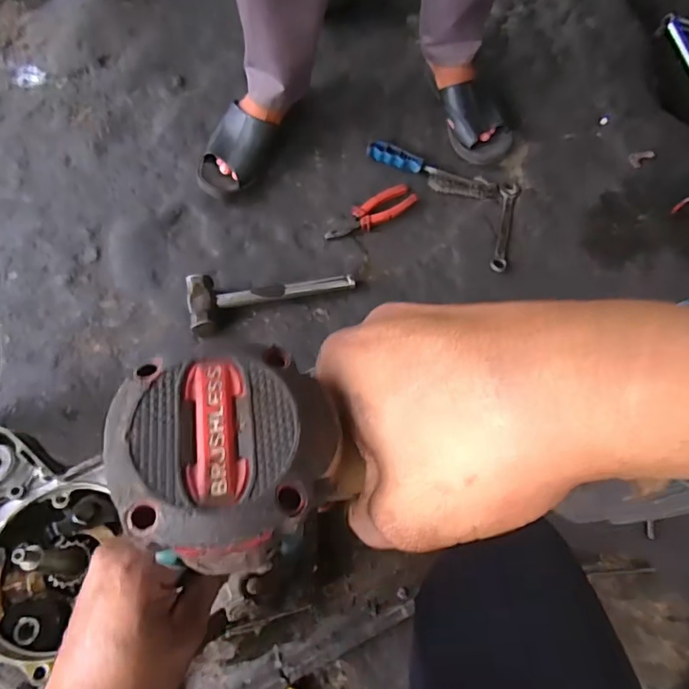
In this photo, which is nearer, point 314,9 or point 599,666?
point 599,666

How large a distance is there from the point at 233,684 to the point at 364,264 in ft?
2.039

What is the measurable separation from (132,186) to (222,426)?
0.875 meters

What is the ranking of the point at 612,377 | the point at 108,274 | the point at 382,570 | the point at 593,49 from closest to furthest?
the point at 612,377, the point at 382,570, the point at 108,274, the point at 593,49

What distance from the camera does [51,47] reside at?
100.0 cm

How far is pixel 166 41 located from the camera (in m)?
0.999

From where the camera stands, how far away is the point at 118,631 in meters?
0.240

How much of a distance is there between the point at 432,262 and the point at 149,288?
0.474 meters

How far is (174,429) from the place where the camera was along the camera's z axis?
13.7 centimetres

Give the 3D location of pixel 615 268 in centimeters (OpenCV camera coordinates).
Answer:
(45.2, -12.7, 82.4)

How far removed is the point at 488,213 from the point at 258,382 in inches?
31.75

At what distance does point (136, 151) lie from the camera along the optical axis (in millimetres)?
909

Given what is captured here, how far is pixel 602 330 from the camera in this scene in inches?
4.76

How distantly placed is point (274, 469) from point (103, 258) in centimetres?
81.5

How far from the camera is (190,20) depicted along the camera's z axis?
102.2 cm

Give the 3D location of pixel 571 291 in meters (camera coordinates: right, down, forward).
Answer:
(0.363, -0.084, 0.788)

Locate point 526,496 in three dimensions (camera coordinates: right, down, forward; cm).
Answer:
(4.7, 3.9, 12.8)

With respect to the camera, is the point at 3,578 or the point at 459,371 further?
the point at 3,578

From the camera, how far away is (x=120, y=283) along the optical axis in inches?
32.07

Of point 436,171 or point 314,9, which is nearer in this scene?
point 314,9

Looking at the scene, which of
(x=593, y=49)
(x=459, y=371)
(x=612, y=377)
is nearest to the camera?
(x=612, y=377)

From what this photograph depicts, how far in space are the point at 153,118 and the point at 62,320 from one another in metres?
0.425

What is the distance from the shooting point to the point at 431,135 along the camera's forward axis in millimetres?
955
